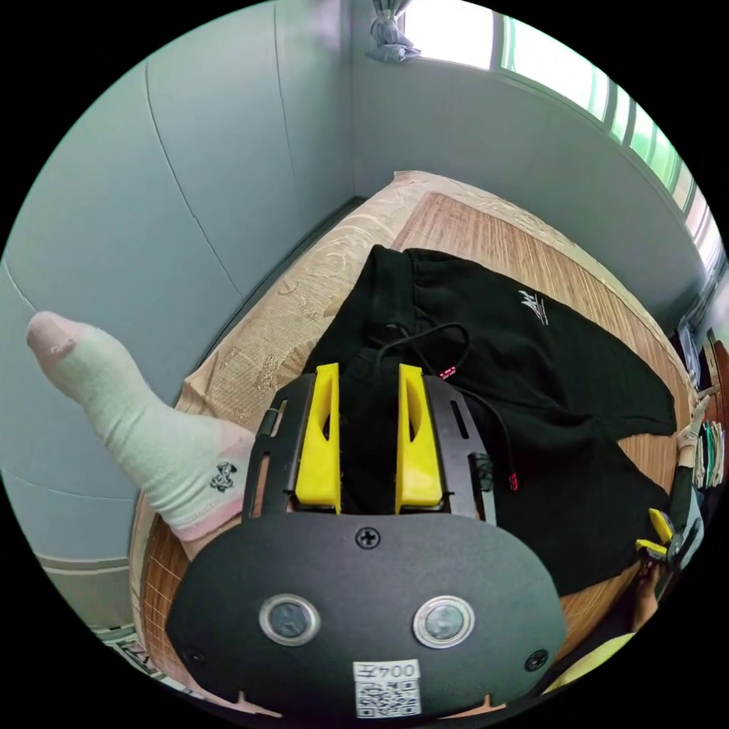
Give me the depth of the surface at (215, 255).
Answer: 69.3 cm
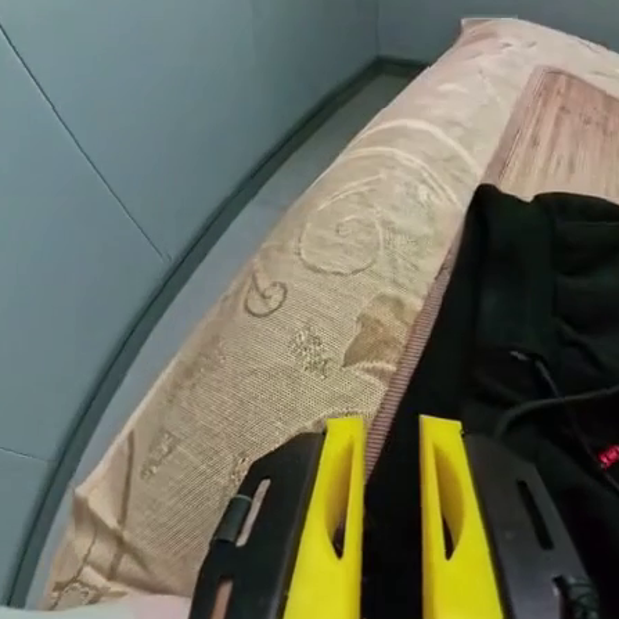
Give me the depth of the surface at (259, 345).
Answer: 24.6 cm
